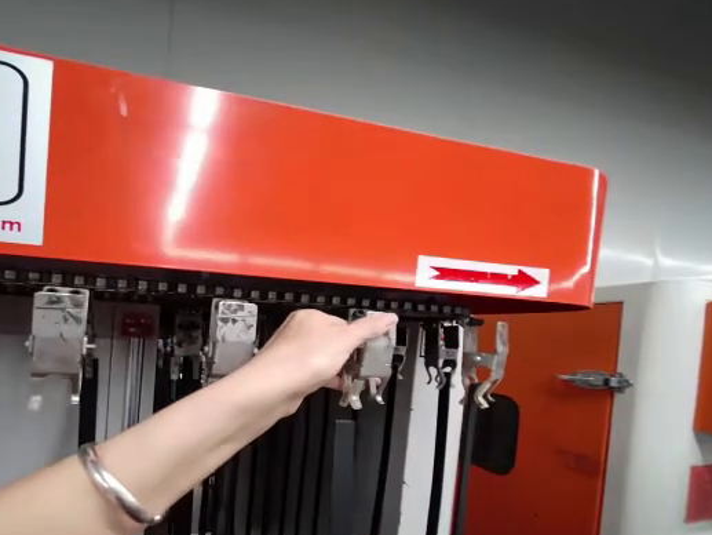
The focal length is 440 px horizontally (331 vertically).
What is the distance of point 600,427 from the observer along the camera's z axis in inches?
37.93

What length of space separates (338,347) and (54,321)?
0.159 metres

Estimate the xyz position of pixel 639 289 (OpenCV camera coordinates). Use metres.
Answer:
(0.544, 0.070, 0.988)

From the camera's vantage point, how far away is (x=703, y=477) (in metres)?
0.868

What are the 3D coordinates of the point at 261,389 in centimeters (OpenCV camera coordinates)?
(-4.7, 8.1, 20.9)

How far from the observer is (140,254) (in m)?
0.260

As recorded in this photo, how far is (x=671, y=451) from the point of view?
87.7 cm

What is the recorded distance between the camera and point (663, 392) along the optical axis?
0.910 meters

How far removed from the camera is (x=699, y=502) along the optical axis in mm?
859

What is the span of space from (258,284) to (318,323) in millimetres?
67

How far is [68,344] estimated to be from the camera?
8.56 inches

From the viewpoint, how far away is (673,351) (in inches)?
36.70

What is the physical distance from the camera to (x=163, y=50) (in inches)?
63.27

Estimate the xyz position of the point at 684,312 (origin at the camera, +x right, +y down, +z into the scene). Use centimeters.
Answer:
(61.1, 12.6, 95.6)
